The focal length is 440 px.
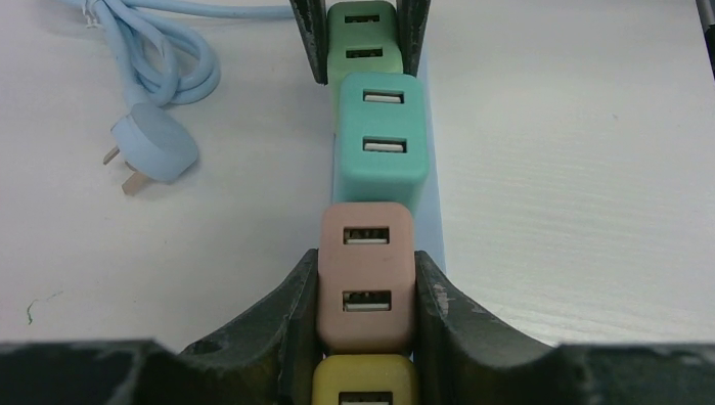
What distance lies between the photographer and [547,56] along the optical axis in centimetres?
23.9

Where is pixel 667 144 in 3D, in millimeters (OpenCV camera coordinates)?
(150, -28, 206)

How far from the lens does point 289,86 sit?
0.247 metres

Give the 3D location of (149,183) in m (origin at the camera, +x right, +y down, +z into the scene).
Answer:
(-0.104, -0.009, 0.226)

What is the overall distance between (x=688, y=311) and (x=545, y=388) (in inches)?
6.74

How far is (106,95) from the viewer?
0.849 ft

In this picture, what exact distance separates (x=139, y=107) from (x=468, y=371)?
7.86 inches

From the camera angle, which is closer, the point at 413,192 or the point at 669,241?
the point at 413,192

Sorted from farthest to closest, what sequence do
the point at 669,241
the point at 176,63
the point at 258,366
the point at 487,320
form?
the point at 176,63
the point at 669,241
the point at 487,320
the point at 258,366

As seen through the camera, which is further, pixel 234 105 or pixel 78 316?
pixel 234 105

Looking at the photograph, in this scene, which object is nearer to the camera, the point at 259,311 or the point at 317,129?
the point at 259,311

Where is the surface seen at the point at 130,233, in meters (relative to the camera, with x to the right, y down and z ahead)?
(-0.108, 0.015, 0.213)

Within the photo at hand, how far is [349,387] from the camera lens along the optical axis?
101mm

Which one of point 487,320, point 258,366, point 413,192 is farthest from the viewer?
point 413,192

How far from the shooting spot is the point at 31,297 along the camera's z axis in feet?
0.666

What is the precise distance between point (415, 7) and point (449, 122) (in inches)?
3.76

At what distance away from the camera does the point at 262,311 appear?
9.4 centimetres

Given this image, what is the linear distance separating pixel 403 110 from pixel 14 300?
196mm

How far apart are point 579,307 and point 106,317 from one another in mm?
200

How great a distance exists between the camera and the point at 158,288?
0.652 feet

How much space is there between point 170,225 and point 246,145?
0.177ft

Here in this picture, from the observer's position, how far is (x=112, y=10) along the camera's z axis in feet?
0.837

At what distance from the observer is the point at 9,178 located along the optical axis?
0.777 feet
